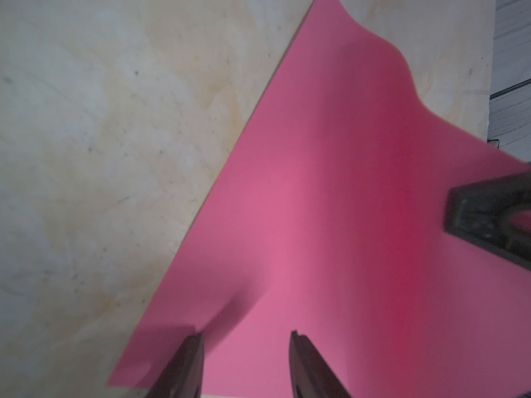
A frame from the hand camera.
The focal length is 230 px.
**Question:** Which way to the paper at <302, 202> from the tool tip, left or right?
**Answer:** Right.

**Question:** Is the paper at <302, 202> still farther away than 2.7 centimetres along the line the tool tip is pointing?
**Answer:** Yes.

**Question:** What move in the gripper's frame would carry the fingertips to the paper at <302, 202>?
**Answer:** 3.2 centimetres right, then 4.1 centimetres up, then 3.8 centimetres forward.

